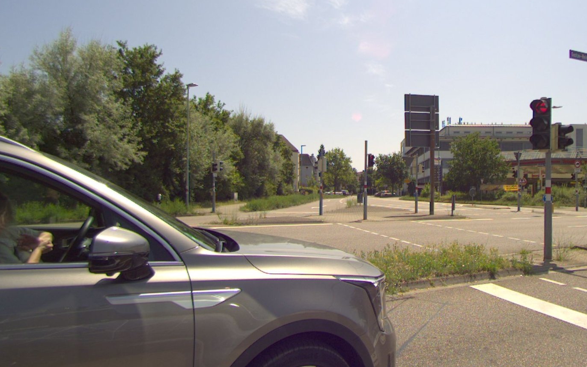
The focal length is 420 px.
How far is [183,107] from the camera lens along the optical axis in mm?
27746

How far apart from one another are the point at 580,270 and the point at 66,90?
927 inches

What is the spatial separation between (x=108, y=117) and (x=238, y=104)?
889 inches

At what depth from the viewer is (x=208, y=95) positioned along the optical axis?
37112 millimetres

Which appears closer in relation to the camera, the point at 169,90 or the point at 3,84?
the point at 3,84

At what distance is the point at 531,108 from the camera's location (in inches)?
359

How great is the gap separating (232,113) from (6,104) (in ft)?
79.5

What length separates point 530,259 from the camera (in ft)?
24.3

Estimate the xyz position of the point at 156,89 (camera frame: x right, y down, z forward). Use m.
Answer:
(-8.18, -5.46, 26.70)

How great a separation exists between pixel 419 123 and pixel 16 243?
77.1 feet

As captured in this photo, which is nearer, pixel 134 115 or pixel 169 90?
pixel 134 115

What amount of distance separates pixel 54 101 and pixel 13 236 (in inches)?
862

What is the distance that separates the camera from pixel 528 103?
9.14 m

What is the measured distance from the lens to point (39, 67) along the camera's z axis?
23.1 m

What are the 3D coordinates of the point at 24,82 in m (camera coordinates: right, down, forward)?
(-12.50, -4.53, 21.33)

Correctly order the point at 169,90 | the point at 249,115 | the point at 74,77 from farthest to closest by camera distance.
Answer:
1. the point at 249,115
2. the point at 169,90
3. the point at 74,77

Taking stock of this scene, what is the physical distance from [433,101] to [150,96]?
17.6 meters

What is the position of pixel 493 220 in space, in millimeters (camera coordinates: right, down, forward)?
(8743, 1553, 17563)

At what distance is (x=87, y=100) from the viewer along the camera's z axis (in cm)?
2285

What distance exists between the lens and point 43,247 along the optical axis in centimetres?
306

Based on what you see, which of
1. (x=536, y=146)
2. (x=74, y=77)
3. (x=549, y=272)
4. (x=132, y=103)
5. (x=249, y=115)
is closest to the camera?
(x=549, y=272)

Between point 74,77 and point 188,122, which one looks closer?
point 74,77

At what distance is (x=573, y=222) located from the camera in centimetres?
1713
